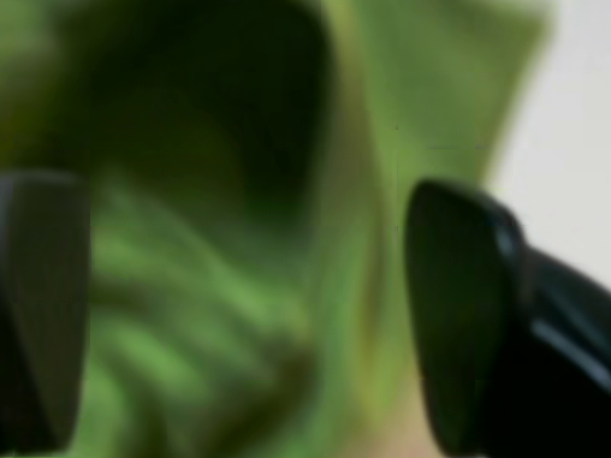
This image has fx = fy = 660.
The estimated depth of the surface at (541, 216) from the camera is 0.221 metres.
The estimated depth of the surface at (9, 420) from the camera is 0.080 metres.
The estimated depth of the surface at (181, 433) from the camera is 0.171 metres.
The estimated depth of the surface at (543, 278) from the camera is 0.081 metres.
